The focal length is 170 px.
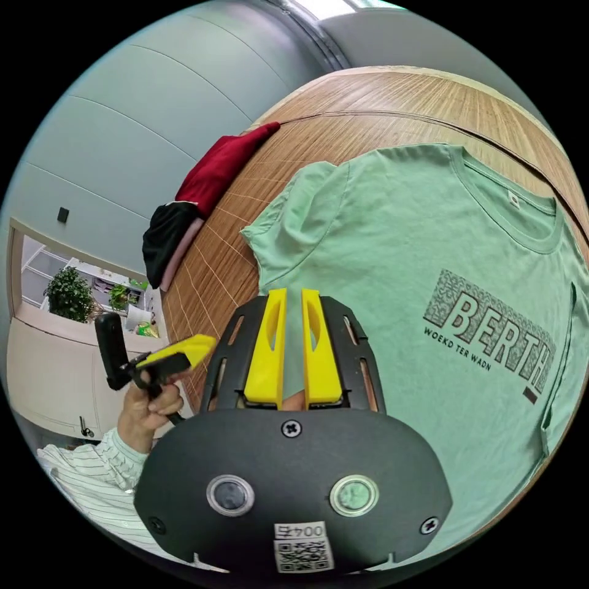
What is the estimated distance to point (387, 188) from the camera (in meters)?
0.201

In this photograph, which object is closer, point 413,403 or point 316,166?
point 413,403

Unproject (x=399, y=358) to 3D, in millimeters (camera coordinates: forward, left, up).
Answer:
(164, -116, -68)

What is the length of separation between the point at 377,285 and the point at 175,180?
166.4 cm

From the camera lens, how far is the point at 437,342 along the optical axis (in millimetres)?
146

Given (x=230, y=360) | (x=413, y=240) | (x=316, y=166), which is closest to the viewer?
(x=230, y=360)

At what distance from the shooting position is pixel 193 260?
46.9cm

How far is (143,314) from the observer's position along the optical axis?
6.961 feet

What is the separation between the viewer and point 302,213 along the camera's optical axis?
25.2cm

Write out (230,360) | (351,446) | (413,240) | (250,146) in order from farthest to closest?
(250,146) → (413,240) → (230,360) → (351,446)

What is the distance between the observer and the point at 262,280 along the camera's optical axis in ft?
0.868

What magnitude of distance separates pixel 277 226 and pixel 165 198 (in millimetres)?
1480

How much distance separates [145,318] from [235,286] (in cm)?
291.8

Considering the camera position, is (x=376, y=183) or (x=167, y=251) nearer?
(x=376, y=183)

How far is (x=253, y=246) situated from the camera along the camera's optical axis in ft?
0.939

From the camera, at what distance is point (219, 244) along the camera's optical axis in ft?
1.310

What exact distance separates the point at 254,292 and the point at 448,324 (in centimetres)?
28.1

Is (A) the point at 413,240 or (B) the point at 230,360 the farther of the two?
(A) the point at 413,240

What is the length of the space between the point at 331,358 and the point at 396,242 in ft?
0.601

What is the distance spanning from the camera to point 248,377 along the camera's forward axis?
0.065 m

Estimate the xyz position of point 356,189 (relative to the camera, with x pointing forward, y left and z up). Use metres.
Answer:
(0.218, -0.090, 0.163)

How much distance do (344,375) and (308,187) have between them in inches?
11.55

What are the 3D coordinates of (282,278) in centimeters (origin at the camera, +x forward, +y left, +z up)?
(24.6, 2.0, 2.7)
